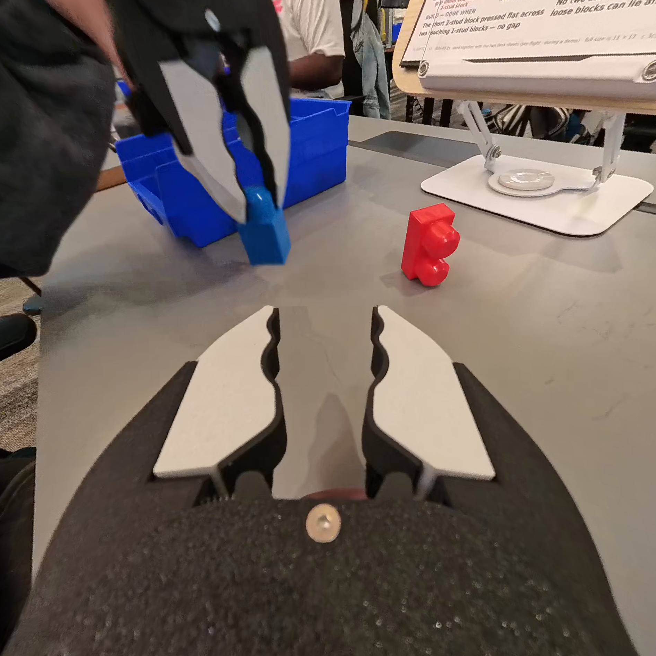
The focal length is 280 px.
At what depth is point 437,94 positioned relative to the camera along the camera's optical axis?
1.024ft

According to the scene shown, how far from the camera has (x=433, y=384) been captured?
8.3 cm

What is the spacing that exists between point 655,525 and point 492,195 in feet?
1.167

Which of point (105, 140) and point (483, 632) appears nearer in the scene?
point (483, 632)

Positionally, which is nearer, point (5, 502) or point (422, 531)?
point (422, 531)

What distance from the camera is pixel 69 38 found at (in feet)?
0.619

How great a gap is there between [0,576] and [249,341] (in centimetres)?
29.9

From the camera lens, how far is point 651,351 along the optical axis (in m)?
0.192

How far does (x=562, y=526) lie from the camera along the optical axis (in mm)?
53

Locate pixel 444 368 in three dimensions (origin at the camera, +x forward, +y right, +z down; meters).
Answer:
(0.089, 0.037, 0.013)

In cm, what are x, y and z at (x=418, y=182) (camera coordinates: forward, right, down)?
(42.8, 13.8, -22.2)

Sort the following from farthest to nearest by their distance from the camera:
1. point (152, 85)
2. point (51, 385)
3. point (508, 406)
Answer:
point (51, 385), point (508, 406), point (152, 85)

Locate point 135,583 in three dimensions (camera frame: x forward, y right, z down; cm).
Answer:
(4.2, -2.9, 3.9)

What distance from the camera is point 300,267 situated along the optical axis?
0.315 m

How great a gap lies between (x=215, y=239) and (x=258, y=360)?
0.337 metres

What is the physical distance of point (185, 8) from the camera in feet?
0.459

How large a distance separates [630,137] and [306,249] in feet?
6.623

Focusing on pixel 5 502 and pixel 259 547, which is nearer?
pixel 259 547

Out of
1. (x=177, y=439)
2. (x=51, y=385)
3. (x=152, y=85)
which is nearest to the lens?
(x=177, y=439)

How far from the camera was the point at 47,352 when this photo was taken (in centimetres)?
26.9

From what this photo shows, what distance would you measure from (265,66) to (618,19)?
25.5 centimetres

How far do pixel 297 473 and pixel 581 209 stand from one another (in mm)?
400

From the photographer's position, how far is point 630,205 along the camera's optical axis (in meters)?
0.306
